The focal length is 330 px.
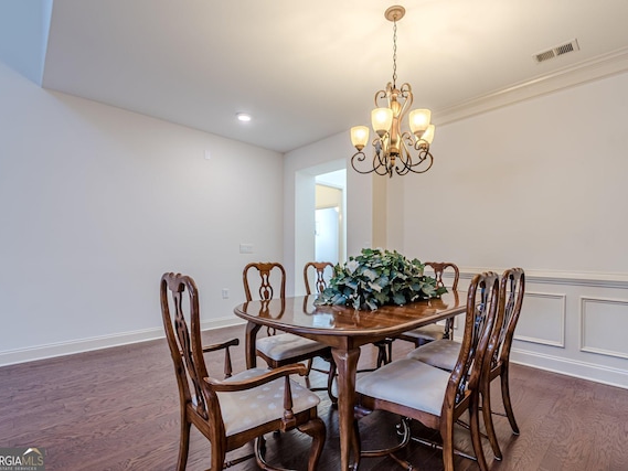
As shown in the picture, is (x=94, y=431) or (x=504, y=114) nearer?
(x=94, y=431)

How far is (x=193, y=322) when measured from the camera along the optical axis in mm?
1108

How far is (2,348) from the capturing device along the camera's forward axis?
3.12 m

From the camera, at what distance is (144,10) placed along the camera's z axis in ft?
7.24

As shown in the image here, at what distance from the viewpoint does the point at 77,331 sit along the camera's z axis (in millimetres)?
3490

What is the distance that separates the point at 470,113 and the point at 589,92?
3.26 feet

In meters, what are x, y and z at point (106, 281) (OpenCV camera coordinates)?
(-2.23, 0.50, 3.68)

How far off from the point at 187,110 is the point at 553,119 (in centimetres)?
371

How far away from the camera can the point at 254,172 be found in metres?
5.00

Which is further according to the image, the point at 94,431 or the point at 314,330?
the point at 94,431

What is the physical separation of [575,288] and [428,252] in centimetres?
141

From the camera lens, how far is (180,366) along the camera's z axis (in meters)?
1.38

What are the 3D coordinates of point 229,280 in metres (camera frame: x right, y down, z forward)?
(-1.17, 0.63, 4.66)

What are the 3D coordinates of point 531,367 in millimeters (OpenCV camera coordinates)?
(1974, 1201, 2923)

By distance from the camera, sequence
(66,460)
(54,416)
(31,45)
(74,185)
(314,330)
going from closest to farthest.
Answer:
(314,330) → (66,460) → (54,416) → (31,45) → (74,185)

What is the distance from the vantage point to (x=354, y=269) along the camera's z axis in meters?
1.91

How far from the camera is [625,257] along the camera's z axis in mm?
2522

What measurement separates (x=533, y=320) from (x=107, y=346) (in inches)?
169

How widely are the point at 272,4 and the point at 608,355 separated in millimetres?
3590

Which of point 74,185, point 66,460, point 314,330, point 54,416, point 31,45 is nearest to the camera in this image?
point 314,330

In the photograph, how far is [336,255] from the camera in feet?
22.4

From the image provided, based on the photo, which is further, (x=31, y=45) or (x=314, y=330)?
(x=31, y=45)

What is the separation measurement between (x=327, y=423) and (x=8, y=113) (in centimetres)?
387
